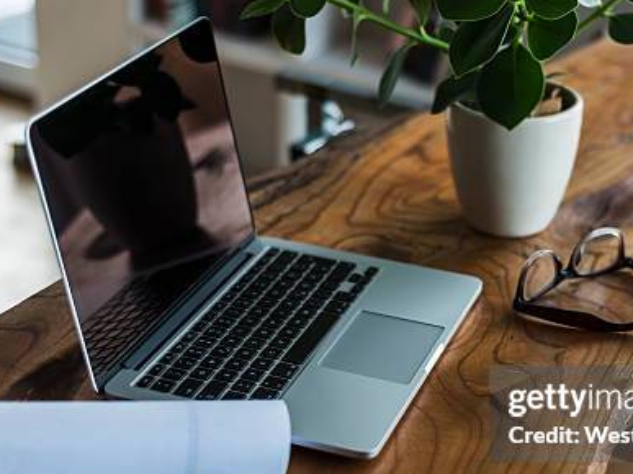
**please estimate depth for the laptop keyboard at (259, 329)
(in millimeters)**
Roughly 1583 mm.

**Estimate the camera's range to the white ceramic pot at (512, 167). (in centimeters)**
The depth is 172.6 cm.

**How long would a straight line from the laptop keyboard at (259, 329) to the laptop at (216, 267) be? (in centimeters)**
I get 9.4 cm.

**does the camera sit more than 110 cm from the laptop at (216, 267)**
yes

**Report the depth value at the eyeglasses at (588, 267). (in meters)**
Its depth is about 1.739 m.

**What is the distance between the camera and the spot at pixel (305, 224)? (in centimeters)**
The depth is 179.3 cm.

